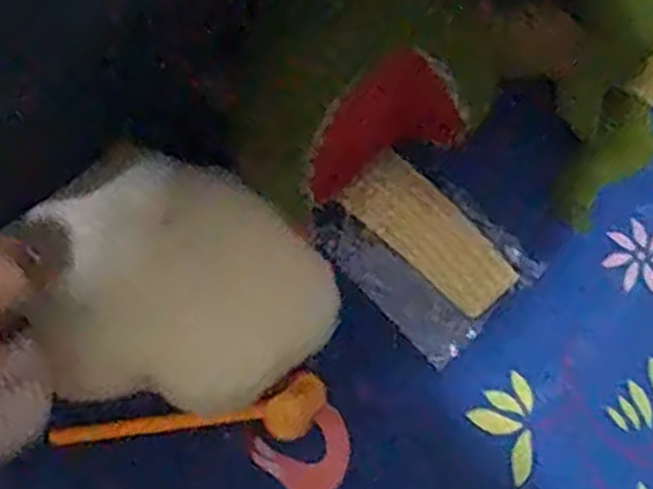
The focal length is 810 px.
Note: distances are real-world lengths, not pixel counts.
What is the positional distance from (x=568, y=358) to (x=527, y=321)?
3.3 centimetres

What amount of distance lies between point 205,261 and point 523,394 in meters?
0.205

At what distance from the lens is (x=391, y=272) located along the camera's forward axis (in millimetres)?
501

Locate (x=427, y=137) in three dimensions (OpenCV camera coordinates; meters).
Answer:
(0.061, -0.065, 0.488)

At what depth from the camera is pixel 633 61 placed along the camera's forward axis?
44.6 centimetres

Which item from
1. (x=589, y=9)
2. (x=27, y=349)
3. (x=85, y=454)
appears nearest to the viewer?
(x=27, y=349)

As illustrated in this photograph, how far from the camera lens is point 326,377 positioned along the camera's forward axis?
489 millimetres

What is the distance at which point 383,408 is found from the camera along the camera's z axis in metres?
0.487

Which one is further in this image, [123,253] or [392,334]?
[392,334]

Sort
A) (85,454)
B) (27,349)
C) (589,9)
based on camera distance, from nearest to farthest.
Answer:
(27,349)
(589,9)
(85,454)

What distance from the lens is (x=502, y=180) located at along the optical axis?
48.8 cm

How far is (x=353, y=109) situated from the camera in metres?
0.480

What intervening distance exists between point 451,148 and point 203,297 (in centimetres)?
17.4

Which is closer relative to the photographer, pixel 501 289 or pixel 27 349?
pixel 27 349

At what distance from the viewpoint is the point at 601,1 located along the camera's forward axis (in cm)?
43.9

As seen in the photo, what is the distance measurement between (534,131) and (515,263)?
82 millimetres

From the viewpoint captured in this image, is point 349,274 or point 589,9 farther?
point 349,274

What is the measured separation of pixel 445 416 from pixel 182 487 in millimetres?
163

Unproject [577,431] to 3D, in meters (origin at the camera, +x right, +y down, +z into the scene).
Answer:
(0.148, 0.111, 0.474)

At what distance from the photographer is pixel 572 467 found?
1.535ft

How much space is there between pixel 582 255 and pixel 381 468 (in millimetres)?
181

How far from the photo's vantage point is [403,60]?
470 mm

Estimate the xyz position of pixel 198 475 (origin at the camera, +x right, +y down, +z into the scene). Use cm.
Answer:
(-7.6, 13.9, 48.5)
